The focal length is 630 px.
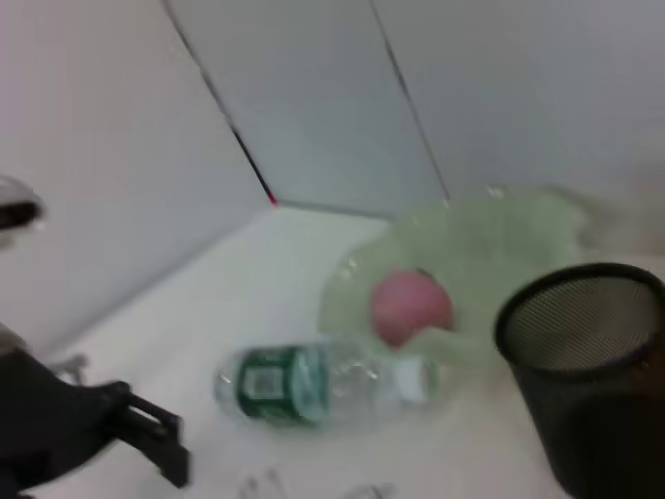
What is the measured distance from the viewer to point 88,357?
0.772 metres

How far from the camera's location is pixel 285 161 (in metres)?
0.864

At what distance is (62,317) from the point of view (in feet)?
2.758

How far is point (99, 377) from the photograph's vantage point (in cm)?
71.0

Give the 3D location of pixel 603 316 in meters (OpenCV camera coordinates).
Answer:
(0.141, 0.035, 0.339)

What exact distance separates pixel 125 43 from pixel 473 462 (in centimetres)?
69.0

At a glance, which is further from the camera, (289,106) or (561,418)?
(289,106)

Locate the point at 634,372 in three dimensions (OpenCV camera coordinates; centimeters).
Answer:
(13.0, 5.4, 27.9)

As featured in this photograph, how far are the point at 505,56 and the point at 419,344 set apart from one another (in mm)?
230

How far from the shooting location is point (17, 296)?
0.804 metres

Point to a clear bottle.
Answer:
[323,384]

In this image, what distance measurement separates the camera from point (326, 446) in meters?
0.460

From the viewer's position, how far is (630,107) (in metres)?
0.430

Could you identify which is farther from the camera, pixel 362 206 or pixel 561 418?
pixel 362 206

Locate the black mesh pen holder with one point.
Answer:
(592, 375)

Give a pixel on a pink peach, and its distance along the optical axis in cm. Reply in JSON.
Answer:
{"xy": [413, 304], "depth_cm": 47.9}

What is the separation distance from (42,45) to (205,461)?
55.7 cm

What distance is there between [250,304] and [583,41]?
43.6 centimetres

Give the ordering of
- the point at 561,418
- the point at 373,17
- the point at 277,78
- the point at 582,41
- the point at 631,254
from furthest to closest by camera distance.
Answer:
the point at 277,78, the point at 373,17, the point at 631,254, the point at 582,41, the point at 561,418

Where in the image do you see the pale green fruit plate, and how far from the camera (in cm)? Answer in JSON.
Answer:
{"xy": [488, 244], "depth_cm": 57.0}

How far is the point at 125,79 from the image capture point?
0.829 m
